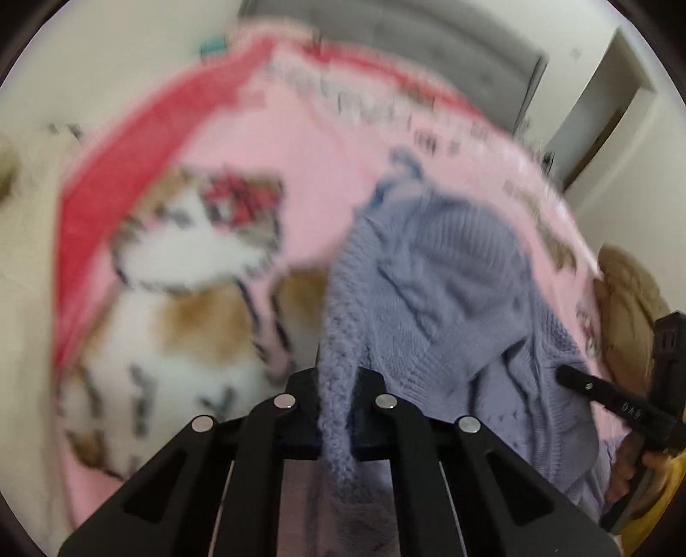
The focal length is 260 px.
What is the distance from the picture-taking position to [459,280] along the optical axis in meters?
0.192

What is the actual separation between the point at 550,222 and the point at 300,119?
0.532 m

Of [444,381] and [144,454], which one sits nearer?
[144,454]

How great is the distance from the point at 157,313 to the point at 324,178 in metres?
0.185

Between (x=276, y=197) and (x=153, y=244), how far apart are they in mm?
103

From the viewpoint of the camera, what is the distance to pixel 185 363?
0.120m

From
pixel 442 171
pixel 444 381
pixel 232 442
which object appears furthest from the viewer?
pixel 442 171

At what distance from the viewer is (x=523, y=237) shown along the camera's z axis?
32.8cm

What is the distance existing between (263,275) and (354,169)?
166 mm

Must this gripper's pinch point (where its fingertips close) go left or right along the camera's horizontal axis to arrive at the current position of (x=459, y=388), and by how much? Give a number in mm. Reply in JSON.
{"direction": "right", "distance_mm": 78}

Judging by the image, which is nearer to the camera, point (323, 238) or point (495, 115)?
point (323, 238)

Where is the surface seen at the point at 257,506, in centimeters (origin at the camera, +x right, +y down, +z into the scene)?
(-1.7, 4.6, 4.0)

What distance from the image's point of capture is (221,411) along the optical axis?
115 mm

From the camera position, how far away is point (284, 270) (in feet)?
0.554

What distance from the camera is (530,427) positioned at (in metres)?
0.159

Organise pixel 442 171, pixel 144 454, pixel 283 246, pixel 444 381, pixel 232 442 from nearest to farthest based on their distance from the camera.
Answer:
1. pixel 232 442
2. pixel 144 454
3. pixel 444 381
4. pixel 283 246
5. pixel 442 171

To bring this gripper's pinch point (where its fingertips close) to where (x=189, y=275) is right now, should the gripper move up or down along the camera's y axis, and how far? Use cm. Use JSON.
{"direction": "up", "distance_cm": 4.3}

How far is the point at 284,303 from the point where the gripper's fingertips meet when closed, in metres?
0.049

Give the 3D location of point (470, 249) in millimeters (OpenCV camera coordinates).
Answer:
(106, -32, 197)

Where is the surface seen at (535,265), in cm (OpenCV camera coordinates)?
(27.4, -3.2, 29.9)

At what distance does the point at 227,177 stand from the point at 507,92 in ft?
5.123

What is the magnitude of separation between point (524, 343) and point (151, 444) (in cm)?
27.8

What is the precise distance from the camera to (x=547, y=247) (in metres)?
0.351

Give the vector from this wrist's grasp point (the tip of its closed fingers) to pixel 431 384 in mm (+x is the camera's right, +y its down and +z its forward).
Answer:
(54, 21, 12)

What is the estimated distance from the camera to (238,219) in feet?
0.587

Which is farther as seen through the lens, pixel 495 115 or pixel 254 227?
pixel 495 115

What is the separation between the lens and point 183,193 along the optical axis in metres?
0.172
